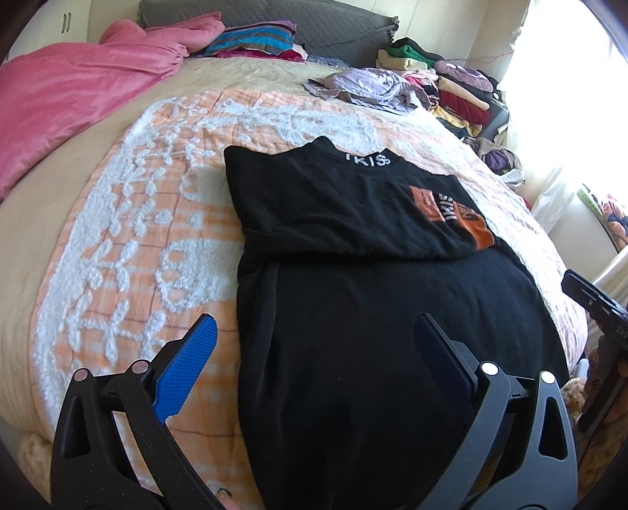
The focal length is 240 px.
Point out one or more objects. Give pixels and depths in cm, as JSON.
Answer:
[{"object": "black shirt", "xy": [373, 315], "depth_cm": 18.3}]

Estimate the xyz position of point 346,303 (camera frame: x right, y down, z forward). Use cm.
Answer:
(2.5, 3.7, 18.6)

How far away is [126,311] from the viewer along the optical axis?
14.3cm

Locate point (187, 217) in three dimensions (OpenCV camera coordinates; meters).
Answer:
(-0.126, -0.037, 0.219)

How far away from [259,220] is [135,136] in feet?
1.072

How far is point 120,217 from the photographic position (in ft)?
0.649

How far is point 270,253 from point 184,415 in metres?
0.139

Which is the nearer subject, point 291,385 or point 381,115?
point 291,385

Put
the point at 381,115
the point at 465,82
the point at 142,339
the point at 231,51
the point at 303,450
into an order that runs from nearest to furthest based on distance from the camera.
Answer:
the point at 303,450 → the point at 142,339 → the point at 381,115 → the point at 231,51 → the point at 465,82

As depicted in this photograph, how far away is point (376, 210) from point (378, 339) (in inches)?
5.64

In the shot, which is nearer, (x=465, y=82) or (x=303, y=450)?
(x=303, y=450)

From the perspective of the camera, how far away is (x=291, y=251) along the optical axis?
18.9cm

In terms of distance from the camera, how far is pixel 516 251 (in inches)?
12.45

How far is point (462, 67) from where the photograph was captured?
4.386 feet

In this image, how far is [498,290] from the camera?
0.236 metres

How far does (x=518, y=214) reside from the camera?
0.446 metres

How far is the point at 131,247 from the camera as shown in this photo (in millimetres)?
181

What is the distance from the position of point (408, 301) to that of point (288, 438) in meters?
0.145
